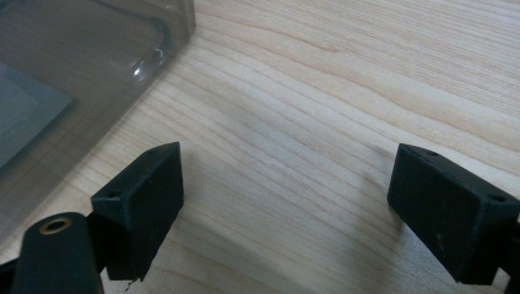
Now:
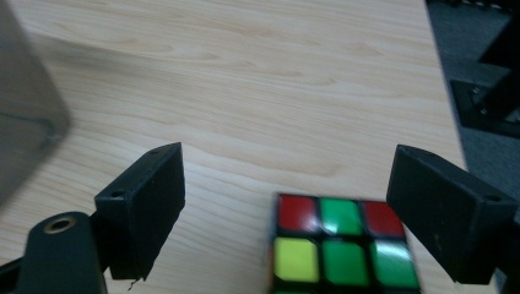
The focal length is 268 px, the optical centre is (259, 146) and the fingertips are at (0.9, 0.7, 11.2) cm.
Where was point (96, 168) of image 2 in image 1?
[226, 98]
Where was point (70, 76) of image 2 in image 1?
out of view
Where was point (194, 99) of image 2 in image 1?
[363, 20]
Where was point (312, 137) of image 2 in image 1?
out of view
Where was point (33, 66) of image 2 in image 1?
out of view
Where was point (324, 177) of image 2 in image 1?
out of view
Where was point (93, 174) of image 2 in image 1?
[222, 106]
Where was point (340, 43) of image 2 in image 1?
out of view
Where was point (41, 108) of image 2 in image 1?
[152, 3]
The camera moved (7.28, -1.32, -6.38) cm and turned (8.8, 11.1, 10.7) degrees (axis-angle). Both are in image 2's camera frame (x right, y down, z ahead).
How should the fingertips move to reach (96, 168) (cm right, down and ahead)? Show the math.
In image 1: (226, 98)
Lens distortion: small
Without the rotation = (226, 98) rotated by (-8.8, -11.1, -10.7) degrees = (167, 150)
Shift in x = 167 - 96 = 71 px
Pixels from centre = 167 - 259 = -92 px
Depth = (focal length × move right - pixels from centre × move ahead) / shift = (268 × 7.28 - (-92) × (-6.38)) / 71 = (1951.04 - 586.96) / 71 = 1364.08 / 71 = 19.2 cm
Right of the camera = (x - centre x) × depth / focal length = (96 - 259) × 19.2 / 268 = -11.7 cm
Down from the camera = (y - centre y) × depth / focal length = (168 - 146) × 19.2 / 268 = 1.6 cm
From the fingertips = (right, down, depth) - fingertips = (-11.7, 1.6, 19.2) - (0.9, 0.7, 11.2) = (-12.6, 0.9, 8.0) cm
Would closing now pinch that exact spot? no
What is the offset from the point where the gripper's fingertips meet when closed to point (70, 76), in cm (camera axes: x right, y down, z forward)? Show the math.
In image 1: out of view, so can't triangulate
Depth ≈ 24.0 cm
Right of the camera ≈ -17.1 cm
Down from the camera ≈ -6.4 cm
From the fingertips = (right, down, depth) - fingertips = (-17.1, -6.4, 24.0) - (0.9, 0.7, 11.2) = (-18.0, -7.1, 12.8) cm
Would closing now pinch that exact spot? no
